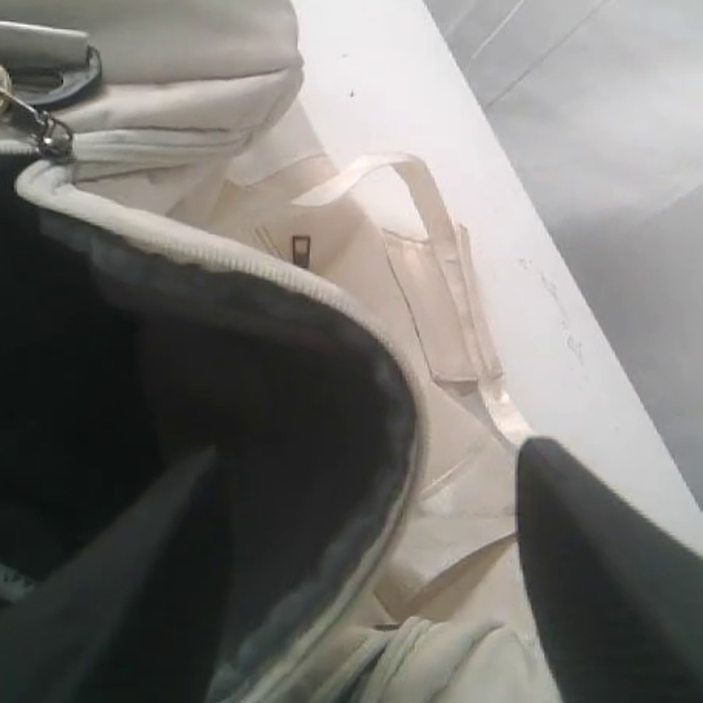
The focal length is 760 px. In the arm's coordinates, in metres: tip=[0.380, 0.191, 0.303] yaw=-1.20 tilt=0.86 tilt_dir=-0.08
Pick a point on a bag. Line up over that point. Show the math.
Bag: at (147, 433)
Where the gripper would land: (65, 581)
Error right in the image ≈ 0.020 m
Error up in the image ≈ 0.064 m
Image right, in the arm's axes = (cos(yaw), sin(yaw)) = (cos(-1.20), sin(-1.20)) = (0.362, -0.932)
Image up, in the arm's axes = (-sin(yaw), cos(yaw)) = (0.932, 0.362)
Move = error right * image right + error up * image up = 0.020 * (0.362, -0.932) + 0.064 * (0.932, 0.362) = (0.067, 0.005) m
Target = tip + move = (0.380, 0.191) + (0.067, 0.005) = (0.447, 0.196) m
Length of the move = sqrt(0.067^2 + 0.005^2) = 0.067 m
Lined up already (within 0.02 m)? 0.067 >= 0.02, so no
